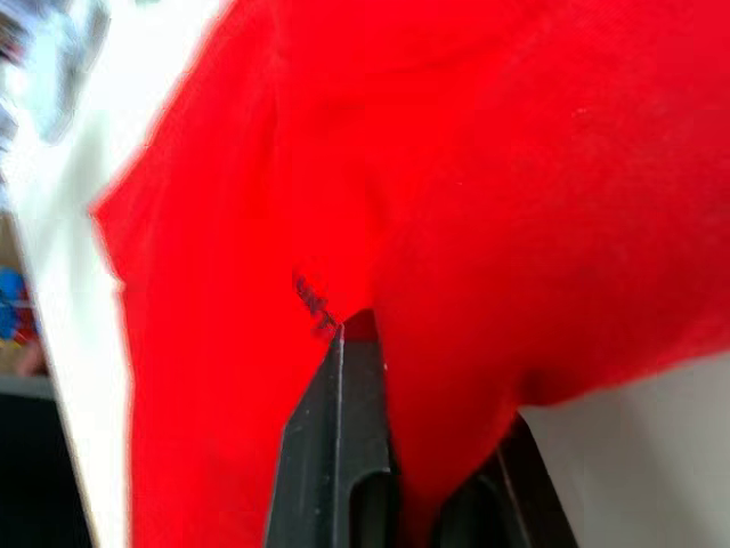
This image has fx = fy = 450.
Q1. How far off is the point at (418, 46) from whoever took this picture?
A: 11.1 cm
B: 6.5 cm
C: 3.9 cm
A1. A

Q2. Hey, which is nearer the camera, the point at (350, 410) or the point at (306, 134)?
A: the point at (306, 134)
B: the point at (350, 410)
A2. B

Q3. is the camera less than 20 cm away from the point at (406, 403)
A: No
B: Yes
A3. B

